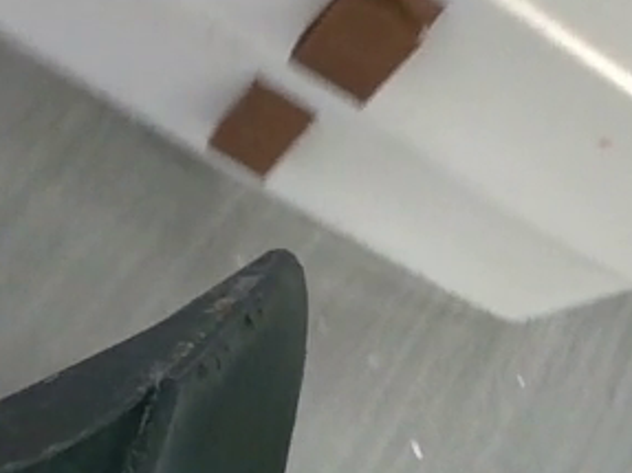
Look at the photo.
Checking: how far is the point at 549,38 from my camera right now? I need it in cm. 19.4
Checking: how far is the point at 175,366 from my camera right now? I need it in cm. 10.1
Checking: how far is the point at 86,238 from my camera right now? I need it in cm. 30.4
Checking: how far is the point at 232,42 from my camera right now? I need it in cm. 25.3
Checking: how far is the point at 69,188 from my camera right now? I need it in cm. 30.6
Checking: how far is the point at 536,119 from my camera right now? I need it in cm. 22.4
